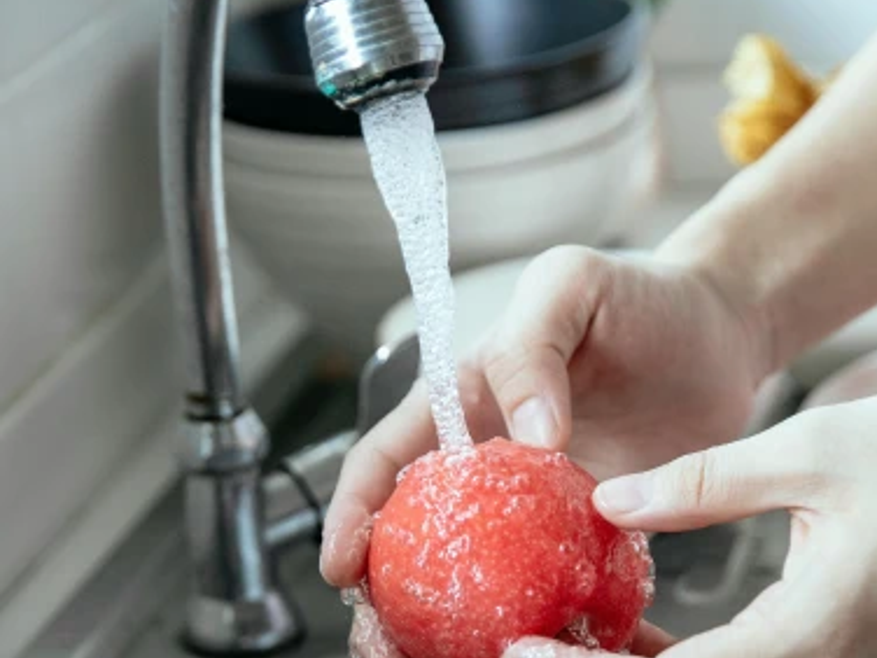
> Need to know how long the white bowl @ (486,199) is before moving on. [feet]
0.6
